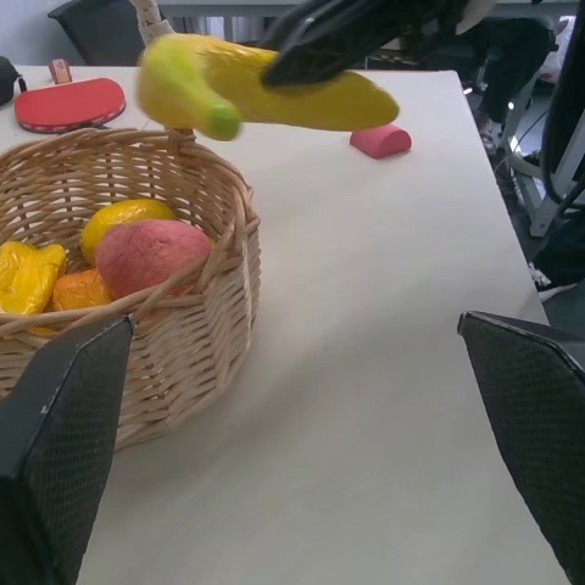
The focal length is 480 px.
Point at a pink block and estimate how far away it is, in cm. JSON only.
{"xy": [380, 140], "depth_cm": 50.9}
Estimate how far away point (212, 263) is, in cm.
23.2
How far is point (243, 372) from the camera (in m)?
0.304
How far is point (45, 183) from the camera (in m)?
0.347
